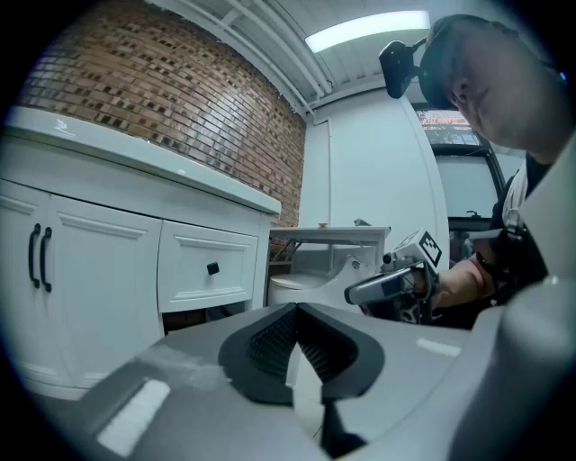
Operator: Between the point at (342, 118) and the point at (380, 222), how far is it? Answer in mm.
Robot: 1450 millimeters.
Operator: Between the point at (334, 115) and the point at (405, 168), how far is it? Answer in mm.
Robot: 1218 millimeters.
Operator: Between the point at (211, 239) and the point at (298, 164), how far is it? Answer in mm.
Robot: 1486 millimeters.
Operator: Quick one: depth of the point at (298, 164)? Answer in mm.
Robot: 1533 millimeters.
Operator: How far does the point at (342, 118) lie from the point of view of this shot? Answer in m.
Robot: 1.406 meters.
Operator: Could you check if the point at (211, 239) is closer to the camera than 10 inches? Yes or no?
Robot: No.
